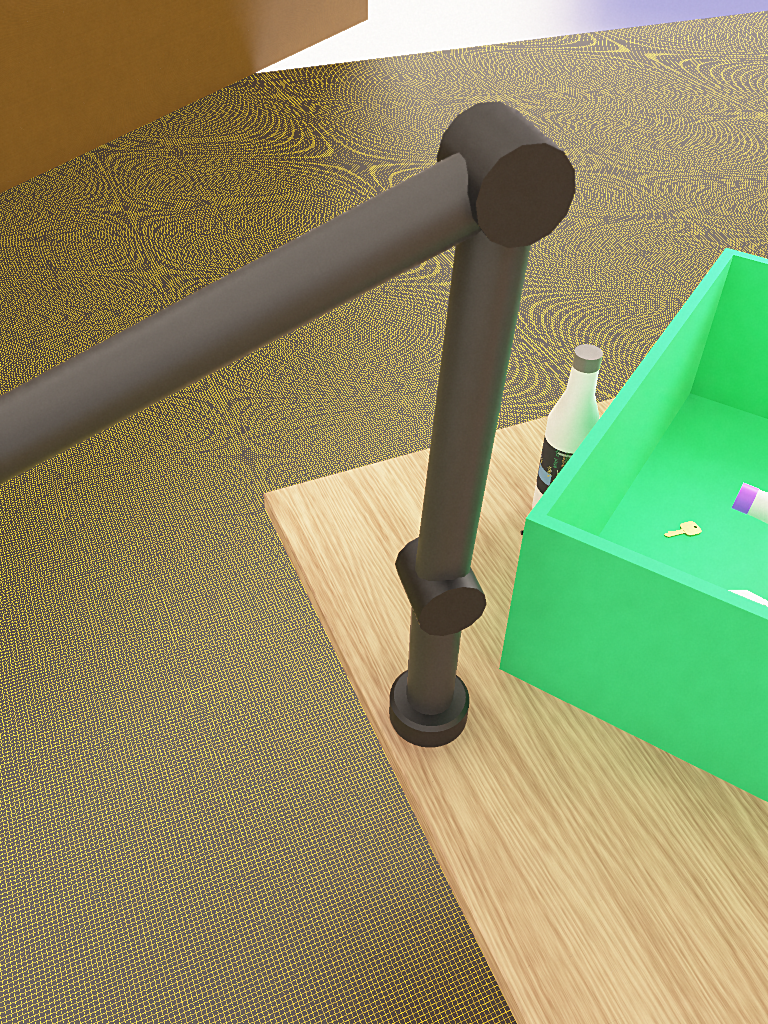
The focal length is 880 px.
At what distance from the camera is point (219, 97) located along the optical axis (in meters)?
4.53

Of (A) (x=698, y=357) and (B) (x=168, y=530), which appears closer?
(A) (x=698, y=357)

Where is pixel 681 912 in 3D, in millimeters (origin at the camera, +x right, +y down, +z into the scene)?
(251, 338, 743)

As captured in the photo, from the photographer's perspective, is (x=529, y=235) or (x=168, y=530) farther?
(x=168, y=530)

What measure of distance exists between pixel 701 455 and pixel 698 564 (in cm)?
20.7

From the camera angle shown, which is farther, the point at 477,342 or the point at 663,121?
the point at 663,121

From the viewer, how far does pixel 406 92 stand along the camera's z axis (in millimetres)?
4629

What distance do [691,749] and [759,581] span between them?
271 mm

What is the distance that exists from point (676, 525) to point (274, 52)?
470.4cm

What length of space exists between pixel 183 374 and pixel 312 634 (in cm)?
155.6

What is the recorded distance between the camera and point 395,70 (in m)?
4.88

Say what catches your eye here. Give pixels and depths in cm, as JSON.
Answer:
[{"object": "key", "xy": [686, 530], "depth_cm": 106.6}]

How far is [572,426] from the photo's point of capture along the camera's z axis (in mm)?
978

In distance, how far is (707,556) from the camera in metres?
1.04

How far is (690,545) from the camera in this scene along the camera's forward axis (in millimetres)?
1052

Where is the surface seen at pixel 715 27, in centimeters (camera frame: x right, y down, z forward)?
(210.2, -307.2, 557.8)

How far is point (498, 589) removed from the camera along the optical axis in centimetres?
100.1

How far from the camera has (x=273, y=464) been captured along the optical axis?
2.45 m
